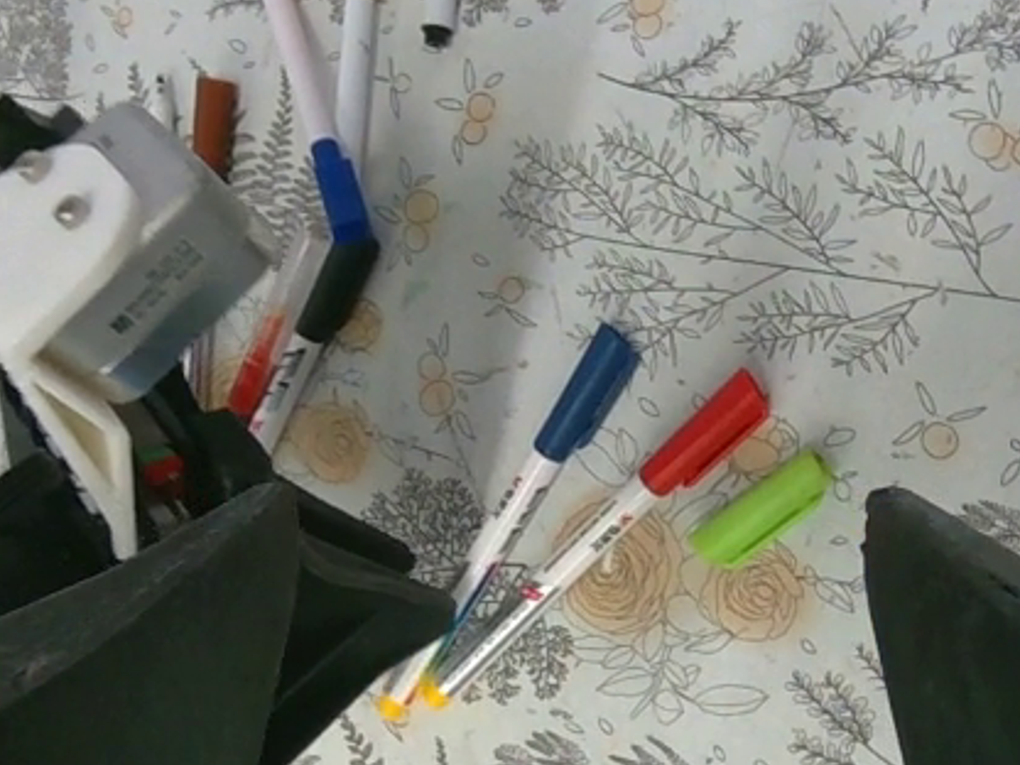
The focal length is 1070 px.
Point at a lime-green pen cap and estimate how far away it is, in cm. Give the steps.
Pixel: (753, 521)
Opposite edges: (704, 555), (826, 468)
Size in pixels = √((826 − 704)² + (555 − 468)²) = 150 px
Real size ≈ 4.0 cm
Depth = focal length × real size ÷ size in pixels = 1070 × 4.0 ÷ 150 = 28.5 cm
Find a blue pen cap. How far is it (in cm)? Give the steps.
Pixel: (609, 361)
Opposite edges: (554, 459), (624, 335)
Size in pixels = √((624 − 554)² + (459 − 335)²) = 142 px
Real size ≈ 4.1 cm
Depth = focal length × real size ÷ size in pixels = 1070 × 4.1 ÷ 142 = 30.9 cm
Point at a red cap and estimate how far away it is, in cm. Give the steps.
Pixel: (731, 415)
Opposite edges: (654, 491), (758, 387)
Size in pixels = √((758 − 654)² + (491 − 387)²) = 147 px
Real size ≈ 4.1 cm
Depth = focal length × real size ÷ size in pixels = 1070 × 4.1 ÷ 147 = 29.8 cm
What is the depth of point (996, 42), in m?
0.268
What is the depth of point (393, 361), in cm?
34.2
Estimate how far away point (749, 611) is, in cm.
29.2
